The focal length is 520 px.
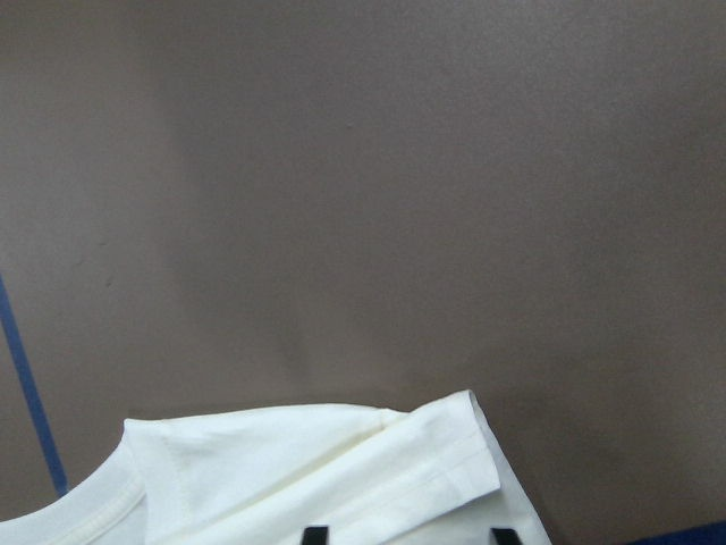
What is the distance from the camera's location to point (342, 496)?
9.11 inches

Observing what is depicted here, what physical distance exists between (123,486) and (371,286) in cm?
17.1

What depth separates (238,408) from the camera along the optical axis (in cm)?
25.3

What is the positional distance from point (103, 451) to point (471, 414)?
196 mm

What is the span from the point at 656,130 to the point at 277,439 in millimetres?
203

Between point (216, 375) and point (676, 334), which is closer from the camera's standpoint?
point (676, 334)

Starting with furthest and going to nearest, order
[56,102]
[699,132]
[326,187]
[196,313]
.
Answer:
[56,102]
[196,313]
[326,187]
[699,132]

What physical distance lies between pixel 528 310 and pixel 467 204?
0.162 feet

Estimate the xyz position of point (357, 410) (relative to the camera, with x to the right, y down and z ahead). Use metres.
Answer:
(-0.003, 0.061, 0.229)

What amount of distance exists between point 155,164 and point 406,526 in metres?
0.208

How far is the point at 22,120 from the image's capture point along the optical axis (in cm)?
29.1

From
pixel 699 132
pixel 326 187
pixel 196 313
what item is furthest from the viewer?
pixel 196 313

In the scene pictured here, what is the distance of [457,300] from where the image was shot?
8.64 inches

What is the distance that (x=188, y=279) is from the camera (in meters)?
0.259

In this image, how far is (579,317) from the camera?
0.205 metres

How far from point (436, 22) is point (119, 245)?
0.620ft

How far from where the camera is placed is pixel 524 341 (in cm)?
21.1

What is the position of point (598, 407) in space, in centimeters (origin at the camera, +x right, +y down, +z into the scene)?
(9.1, 5.3, 20.3)

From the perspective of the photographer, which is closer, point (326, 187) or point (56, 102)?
point (326, 187)

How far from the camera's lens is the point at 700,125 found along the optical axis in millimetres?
191

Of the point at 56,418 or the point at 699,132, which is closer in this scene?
the point at 699,132

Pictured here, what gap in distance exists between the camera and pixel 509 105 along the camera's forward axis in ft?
0.695

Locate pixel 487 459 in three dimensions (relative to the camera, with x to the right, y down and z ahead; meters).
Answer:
(0.050, 0.076, 0.212)
